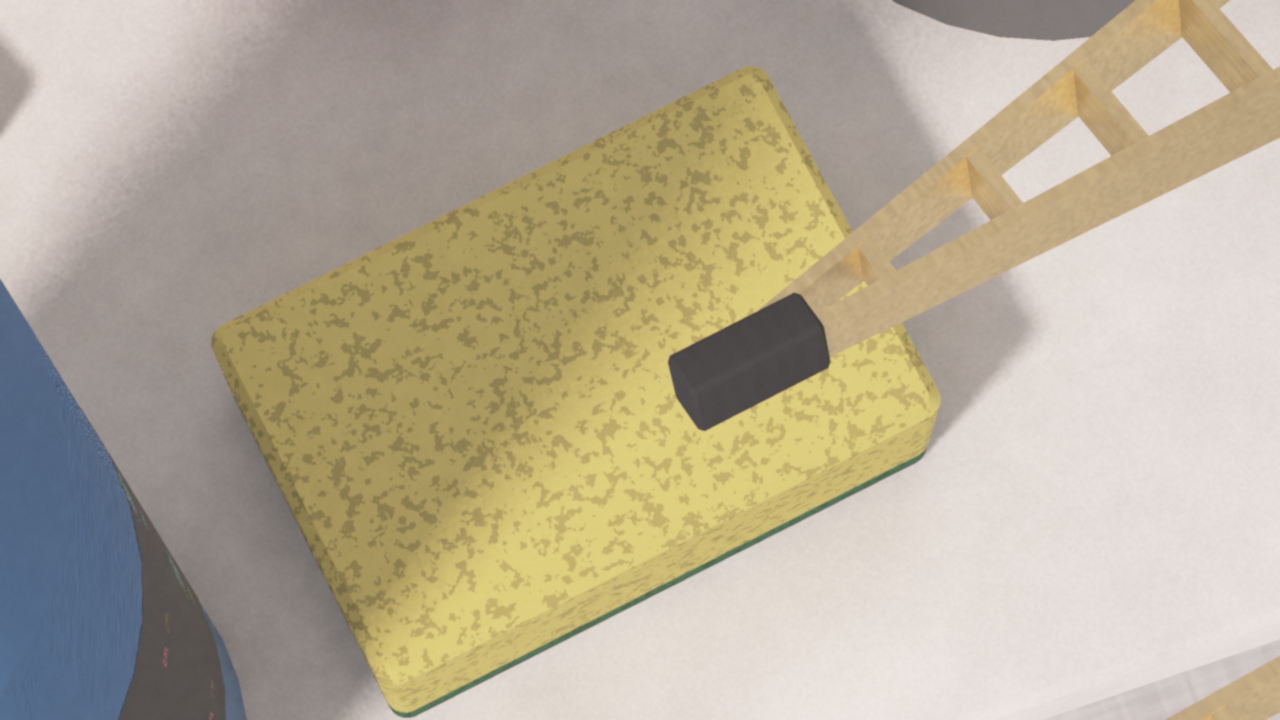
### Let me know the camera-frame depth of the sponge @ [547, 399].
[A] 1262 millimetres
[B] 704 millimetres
[B]

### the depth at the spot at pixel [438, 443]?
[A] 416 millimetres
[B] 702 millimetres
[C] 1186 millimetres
[B]

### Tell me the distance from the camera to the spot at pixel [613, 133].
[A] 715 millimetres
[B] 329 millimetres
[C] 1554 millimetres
[A]

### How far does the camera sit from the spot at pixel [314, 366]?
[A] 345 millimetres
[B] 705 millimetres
[B]

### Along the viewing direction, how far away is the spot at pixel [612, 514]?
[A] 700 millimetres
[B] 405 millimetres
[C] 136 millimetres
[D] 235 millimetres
[A]

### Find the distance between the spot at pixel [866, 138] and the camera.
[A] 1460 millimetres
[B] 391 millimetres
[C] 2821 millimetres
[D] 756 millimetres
[D]

